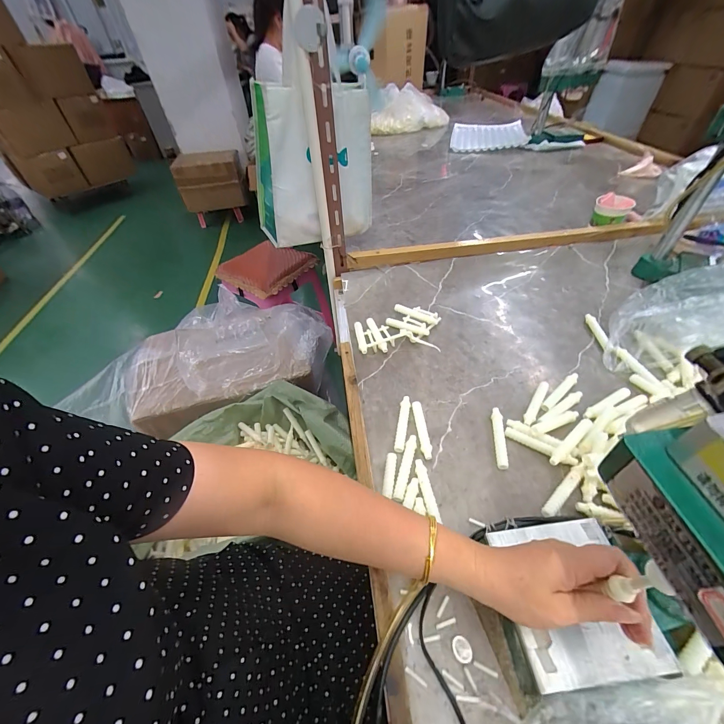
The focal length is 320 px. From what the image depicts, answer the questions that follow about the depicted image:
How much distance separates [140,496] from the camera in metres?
0.206

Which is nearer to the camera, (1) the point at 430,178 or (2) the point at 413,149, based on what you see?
(1) the point at 430,178

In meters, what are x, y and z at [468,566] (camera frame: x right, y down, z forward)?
(0.092, 0.176, 0.278)

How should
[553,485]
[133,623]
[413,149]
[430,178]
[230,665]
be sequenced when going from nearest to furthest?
[133,623], [230,665], [553,485], [430,178], [413,149]

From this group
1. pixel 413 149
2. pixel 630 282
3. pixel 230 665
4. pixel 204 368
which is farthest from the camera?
pixel 413 149

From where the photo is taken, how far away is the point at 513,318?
0.655m

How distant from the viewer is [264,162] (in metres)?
0.599

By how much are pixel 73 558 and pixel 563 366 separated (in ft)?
2.081

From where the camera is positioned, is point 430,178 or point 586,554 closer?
point 586,554

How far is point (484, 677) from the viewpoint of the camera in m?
0.303

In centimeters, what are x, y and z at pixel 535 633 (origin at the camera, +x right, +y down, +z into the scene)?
(15.4, 24.1, 28.6)

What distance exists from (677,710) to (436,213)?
0.994 metres

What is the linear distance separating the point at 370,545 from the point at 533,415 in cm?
32.6

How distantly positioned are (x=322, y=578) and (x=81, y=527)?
375 mm

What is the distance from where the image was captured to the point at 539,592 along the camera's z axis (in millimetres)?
250

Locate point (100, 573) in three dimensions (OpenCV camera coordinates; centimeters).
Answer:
(-12.7, 10.3, 15.6)

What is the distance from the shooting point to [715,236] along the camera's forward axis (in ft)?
2.291

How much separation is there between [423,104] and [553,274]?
4.761 ft

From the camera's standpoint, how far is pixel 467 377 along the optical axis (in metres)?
0.557

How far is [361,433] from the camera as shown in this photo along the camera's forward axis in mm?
456

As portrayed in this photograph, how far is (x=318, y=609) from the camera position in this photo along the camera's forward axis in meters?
0.408

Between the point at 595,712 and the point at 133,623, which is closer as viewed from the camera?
the point at 133,623

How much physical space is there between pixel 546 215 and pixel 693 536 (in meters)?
0.947
